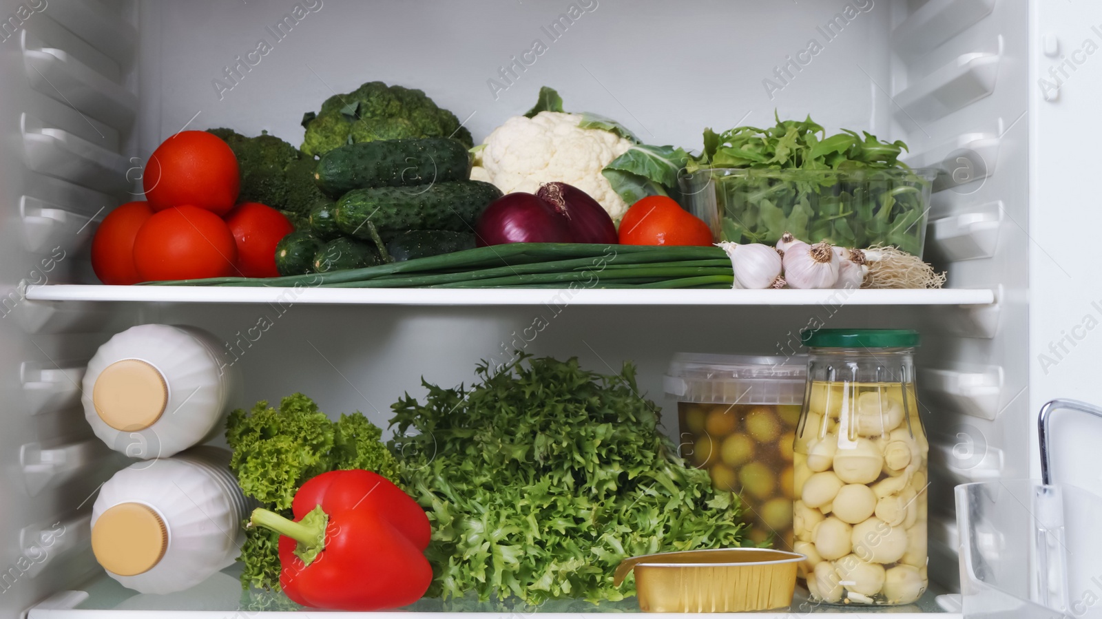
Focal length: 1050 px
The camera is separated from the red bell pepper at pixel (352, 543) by 20.2 inches.
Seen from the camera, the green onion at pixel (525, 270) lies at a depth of 21.8 inches.
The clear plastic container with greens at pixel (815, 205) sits 23.3 inches from the camera.
